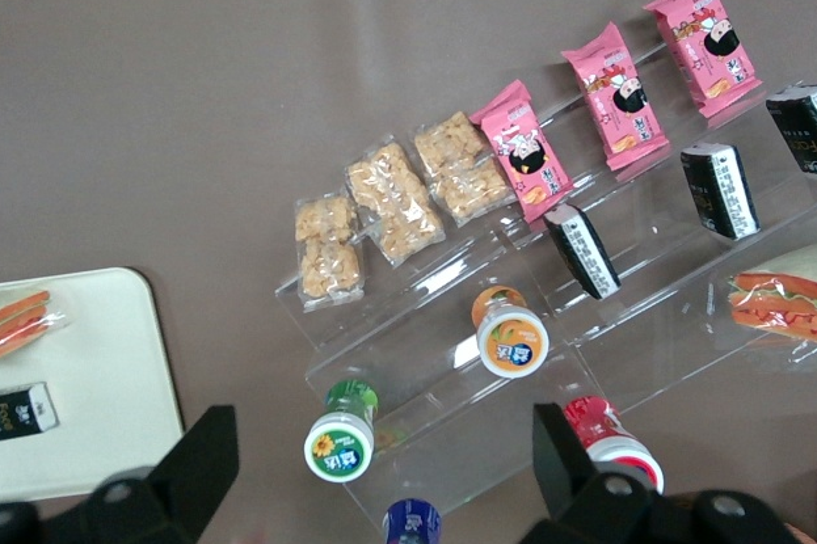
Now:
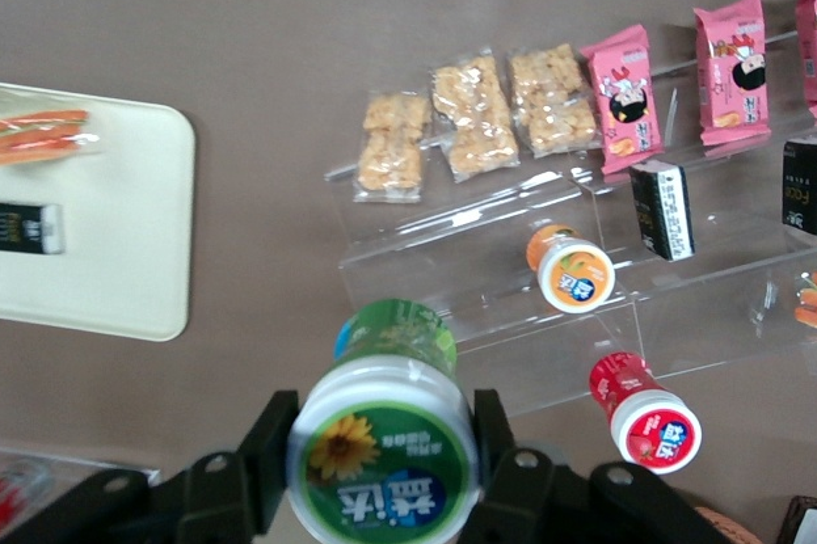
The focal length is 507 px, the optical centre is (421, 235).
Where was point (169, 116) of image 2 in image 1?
[122, 275]
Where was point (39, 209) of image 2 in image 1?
[26, 392]
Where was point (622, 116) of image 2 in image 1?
[524, 168]
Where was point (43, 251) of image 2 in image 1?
[39, 429]
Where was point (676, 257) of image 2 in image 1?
[604, 295]
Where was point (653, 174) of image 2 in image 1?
[558, 226]
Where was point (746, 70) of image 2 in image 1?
[626, 95]
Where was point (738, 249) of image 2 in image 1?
[683, 250]
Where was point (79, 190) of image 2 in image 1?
[58, 364]
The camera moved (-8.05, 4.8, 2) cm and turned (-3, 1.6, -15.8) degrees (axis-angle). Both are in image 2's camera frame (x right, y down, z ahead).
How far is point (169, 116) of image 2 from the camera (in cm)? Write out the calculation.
Same point in image 1: (122, 275)
Lens distortion: small
With the camera's turn undone = (122, 275) rotated by (3, -1.6, 15.8) degrees = (106, 163)
Disparity in x = 106 − 169 = -63 px
Pixels from centre = 106 − 421 = -315 px
Depth = (focal length × move right − pixels from centre × move ahead) / disparity = (507 × (-8.05) − (-315) × 2) / (-63) = (-4081.35 − (-630)) / (-63) = -3451.35 / (-63) = 54.8 cm
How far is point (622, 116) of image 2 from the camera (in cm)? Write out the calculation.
Same point in image 1: (524, 168)
Lens distortion: small
With the camera's turn undone = (524, 168) rotated by (3, -1.6, 15.8) degrees = (528, 170)
Disparity in x = 528 − 622 = -94 px
Pixels from centre = 528 − 421 = 107 px
Depth = (focal length × move right − pixels from centre × move ahead) / disparity = (507 × (-8.05) − 107 × 2) / (-94) = (-4081.35 − 214) / (-94) = -4295.35 / (-94) = 45.7 cm
